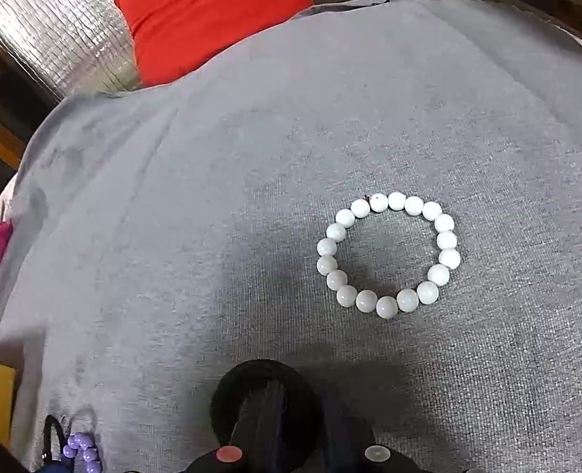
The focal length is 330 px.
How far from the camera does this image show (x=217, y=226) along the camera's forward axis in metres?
0.199

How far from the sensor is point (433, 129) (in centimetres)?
17.9

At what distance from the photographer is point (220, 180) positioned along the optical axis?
0.745ft

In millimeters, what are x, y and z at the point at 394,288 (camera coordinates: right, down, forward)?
(45, 22, 136)

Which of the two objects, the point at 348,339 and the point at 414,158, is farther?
the point at 414,158

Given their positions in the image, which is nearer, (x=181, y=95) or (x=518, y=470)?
(x=518, y=470)

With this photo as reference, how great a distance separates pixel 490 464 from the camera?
0.253 feet

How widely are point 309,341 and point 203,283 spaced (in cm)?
7.3

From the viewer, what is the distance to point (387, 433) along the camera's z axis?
100mm

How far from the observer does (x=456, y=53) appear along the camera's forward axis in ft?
0.718

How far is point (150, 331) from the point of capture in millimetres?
173

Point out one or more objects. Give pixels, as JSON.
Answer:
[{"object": "black fabric hair band", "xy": [299, 421]}, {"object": "white bracelet", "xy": [389, 253]}, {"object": "purple bracelet", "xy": [83, 463]}]

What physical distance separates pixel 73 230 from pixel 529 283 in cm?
42.4

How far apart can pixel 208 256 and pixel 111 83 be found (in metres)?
0.980

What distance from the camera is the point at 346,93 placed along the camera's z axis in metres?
0.236

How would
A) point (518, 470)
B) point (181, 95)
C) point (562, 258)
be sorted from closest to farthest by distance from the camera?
point (518, 470) → point (562, 258) → point (181, 95)

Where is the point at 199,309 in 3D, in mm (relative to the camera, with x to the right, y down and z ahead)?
(-49, 38, 167)

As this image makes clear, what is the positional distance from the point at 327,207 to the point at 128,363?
0.147 metres
